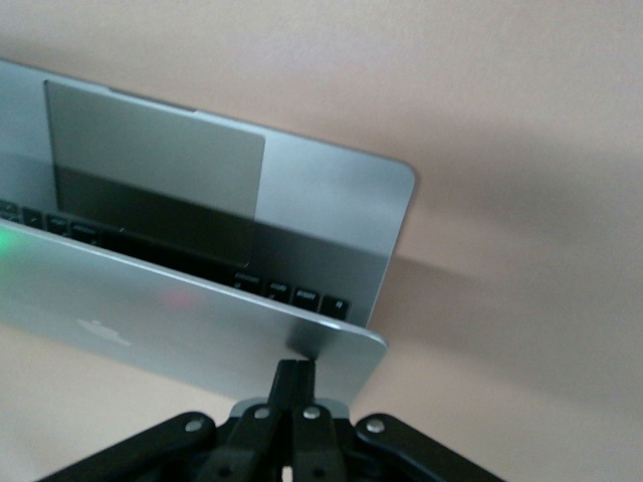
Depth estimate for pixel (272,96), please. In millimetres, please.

Roughly 208 mm.

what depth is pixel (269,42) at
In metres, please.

Roughly 0.198 m.

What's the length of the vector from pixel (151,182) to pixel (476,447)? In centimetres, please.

Roughly 29.2 cm.

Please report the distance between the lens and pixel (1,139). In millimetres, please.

Roughly 242 mm.

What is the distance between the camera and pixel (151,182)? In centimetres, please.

Roughly 23.3 cm.

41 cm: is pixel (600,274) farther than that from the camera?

No.

